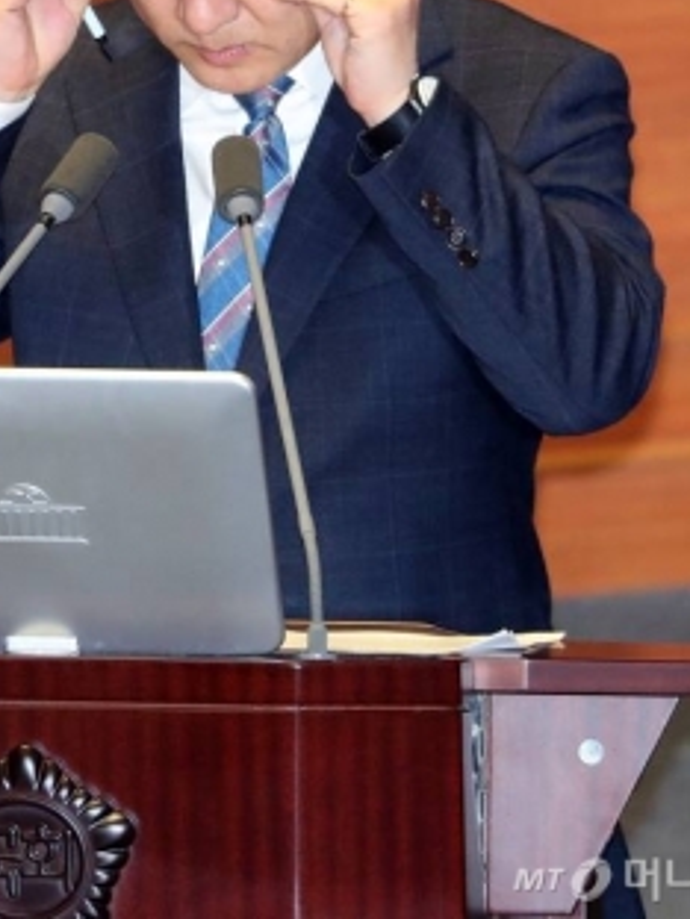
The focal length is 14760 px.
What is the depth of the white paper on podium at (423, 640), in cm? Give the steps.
Opposite edges: (283, 639), (565, 639)
True span across the view: about 18.2 cm
Span in the image = 565 - 283 = 282 px
Distance from the camera = focal length * true span / span in the image = 14760 * 18.2 / 282 = 952.6 cm
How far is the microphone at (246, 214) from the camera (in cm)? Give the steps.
Opposite edges: (232, 134), (308, 656)
True span across the view: about 34.2 cm
Span in the image = sqrt((308 - 232)^2 + (656 - 134)^2) = 528 px
Distance from the camera = focal length * true span / span in the image = 14760 * 34.2 / 528 = 956.0 cm
